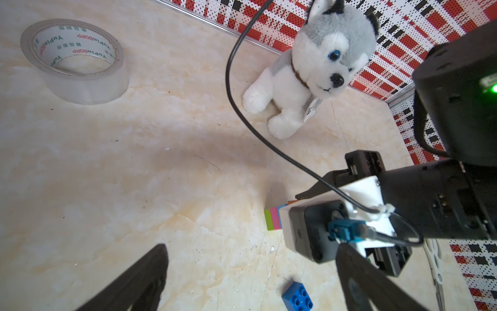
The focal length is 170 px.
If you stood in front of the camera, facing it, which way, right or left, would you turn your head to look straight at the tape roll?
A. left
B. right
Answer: B.
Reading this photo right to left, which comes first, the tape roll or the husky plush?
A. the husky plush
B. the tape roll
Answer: A.
